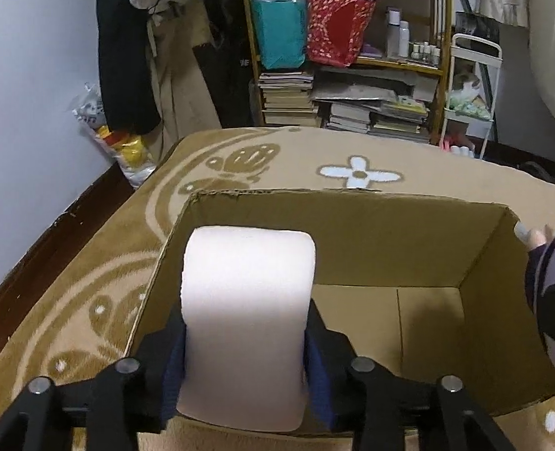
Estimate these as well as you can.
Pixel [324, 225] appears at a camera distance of 0.22 metres.
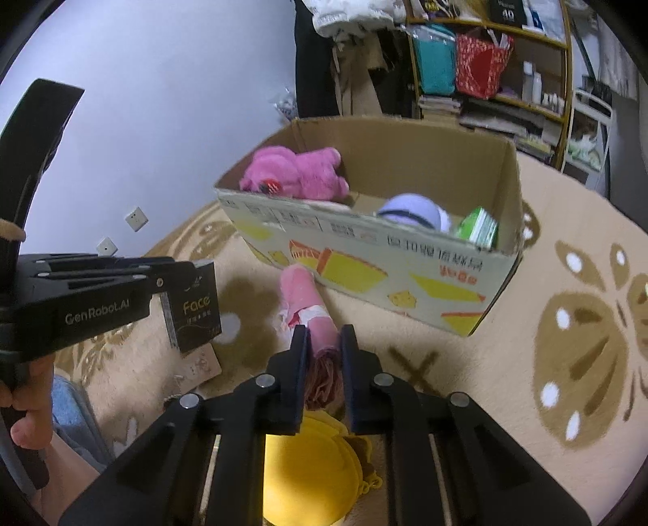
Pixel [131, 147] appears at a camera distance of 0.72 metres.
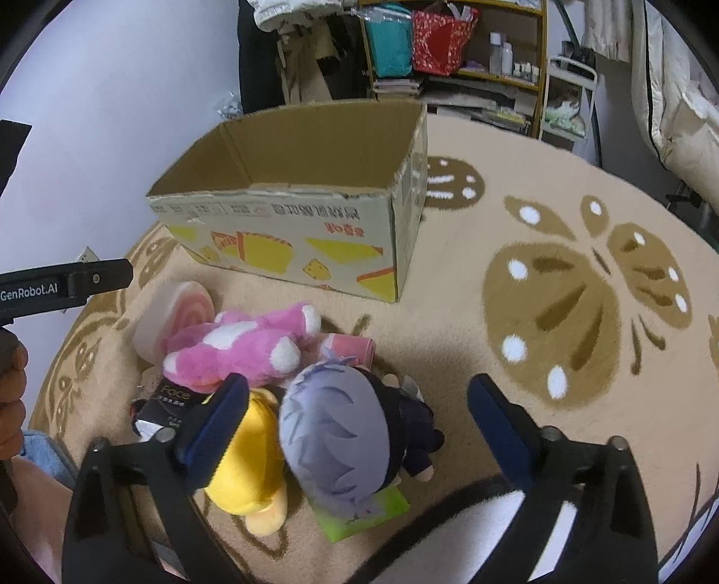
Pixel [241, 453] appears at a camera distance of 0.13 metres.
